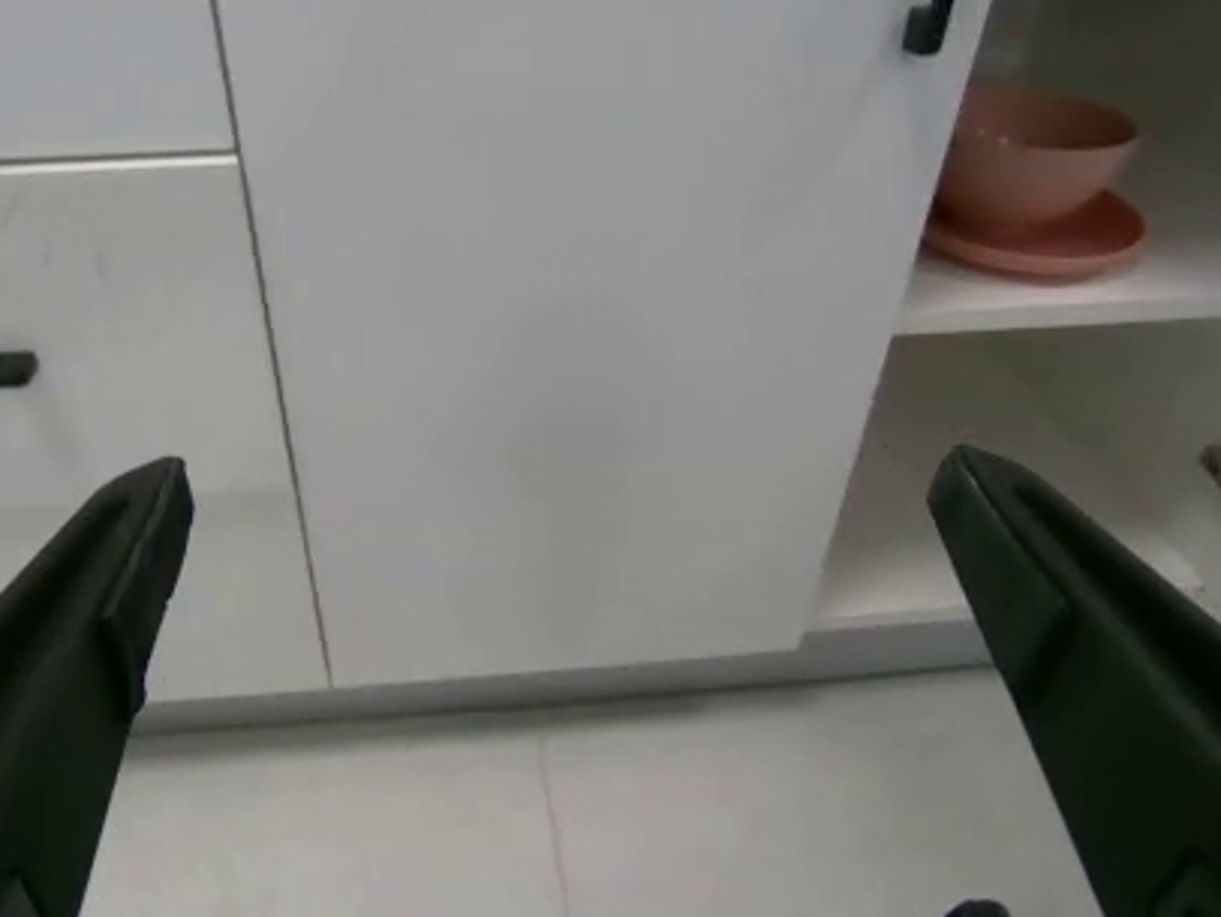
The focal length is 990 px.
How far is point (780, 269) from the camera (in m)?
0.590
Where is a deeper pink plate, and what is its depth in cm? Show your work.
Location: (1087, 245)
Opposite edges: (938, 255), (1144, 229)
Span in pixels = sqrt((1144 - 938)^2 + (255 - 229)^2) = 208 px
Real span ≈ 14.6 cm
Depth = focal length * real span / span in pixels = 990 * 14.6 / 208 = 69.5 cm
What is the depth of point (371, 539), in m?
0.686
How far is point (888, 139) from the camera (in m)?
0.547
